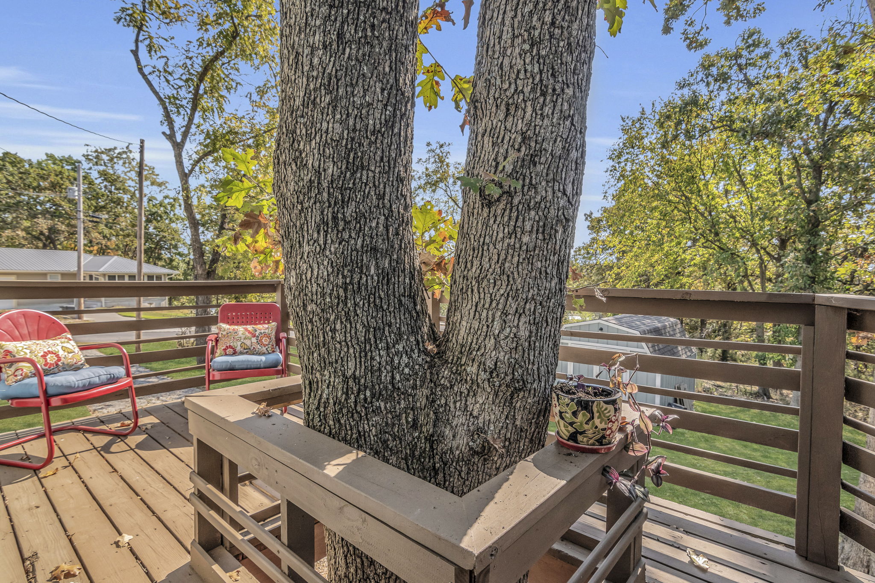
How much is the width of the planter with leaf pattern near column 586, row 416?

roughly 0.21 m

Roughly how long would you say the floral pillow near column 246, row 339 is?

roughly 0.43 m

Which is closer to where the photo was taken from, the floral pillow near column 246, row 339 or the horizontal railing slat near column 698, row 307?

the horizontal railing slat

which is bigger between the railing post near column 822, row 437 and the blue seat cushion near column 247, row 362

the railing post

